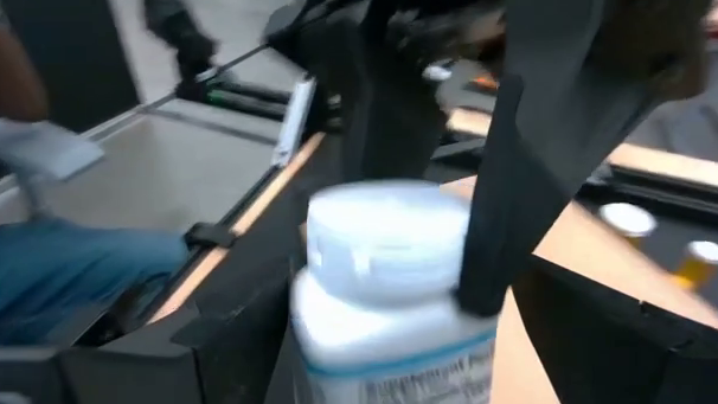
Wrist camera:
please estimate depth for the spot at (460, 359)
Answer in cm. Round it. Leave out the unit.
9
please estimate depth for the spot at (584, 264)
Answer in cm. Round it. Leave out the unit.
24
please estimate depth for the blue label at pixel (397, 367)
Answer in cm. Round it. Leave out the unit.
8
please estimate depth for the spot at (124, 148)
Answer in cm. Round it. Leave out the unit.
202
